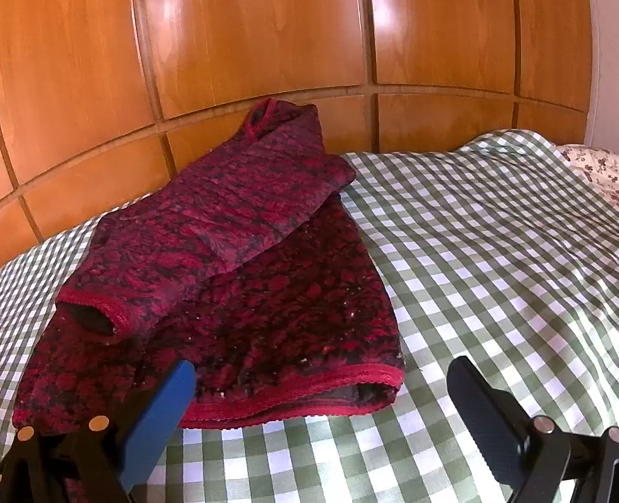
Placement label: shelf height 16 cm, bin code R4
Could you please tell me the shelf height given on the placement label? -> 16 cm
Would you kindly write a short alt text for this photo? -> A dark red patterned garment lies partly folded on a green and white checked cloth.
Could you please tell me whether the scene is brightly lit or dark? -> Brightly lit
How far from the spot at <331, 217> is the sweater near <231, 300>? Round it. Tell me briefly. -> approx 0.14 m
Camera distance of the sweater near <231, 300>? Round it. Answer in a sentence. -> It's 0.24 m away.
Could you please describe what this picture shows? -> Two dark gripper fingers reach in over a checked green and white cloth where a dark red and black patterned textile lies, with brown wooden panels behind it.
